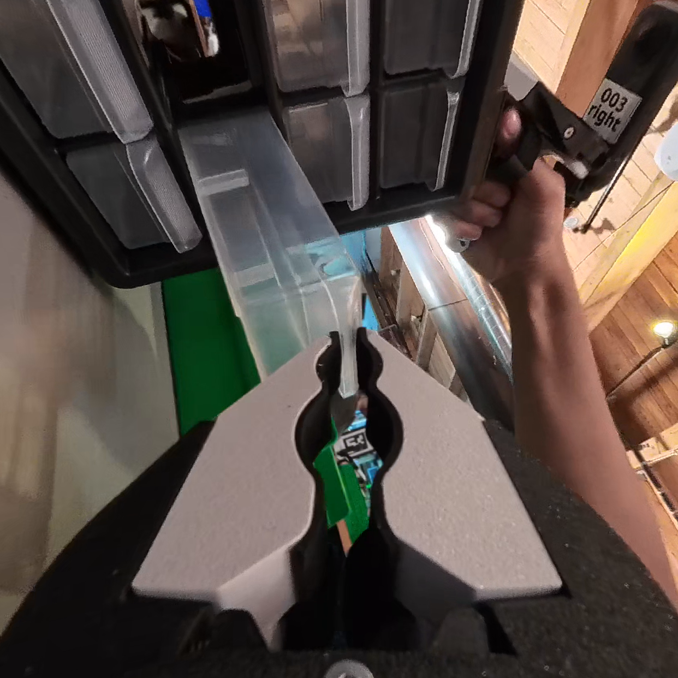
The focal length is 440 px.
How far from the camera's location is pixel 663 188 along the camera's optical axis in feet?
8.70

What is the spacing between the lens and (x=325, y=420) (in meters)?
0.10

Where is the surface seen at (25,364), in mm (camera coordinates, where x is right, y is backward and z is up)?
(-108, -156, -10)

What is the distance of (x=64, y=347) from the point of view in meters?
0.19

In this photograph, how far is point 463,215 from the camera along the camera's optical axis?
34.0cm

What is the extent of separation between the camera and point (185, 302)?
0.36 meters

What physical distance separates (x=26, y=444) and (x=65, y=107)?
12.7 centimetres

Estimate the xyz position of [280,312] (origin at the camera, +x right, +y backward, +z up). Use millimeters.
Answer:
(-18, -139, 7)

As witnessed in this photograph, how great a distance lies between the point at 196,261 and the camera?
24.2 centimetres

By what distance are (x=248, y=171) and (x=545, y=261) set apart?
0.26 m

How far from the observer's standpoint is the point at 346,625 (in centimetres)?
27.0

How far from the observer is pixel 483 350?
489.2cm

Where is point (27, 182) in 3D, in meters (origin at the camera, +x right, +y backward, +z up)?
(-0.129, -0.197, 0.063)

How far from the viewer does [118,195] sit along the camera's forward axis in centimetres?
21.5
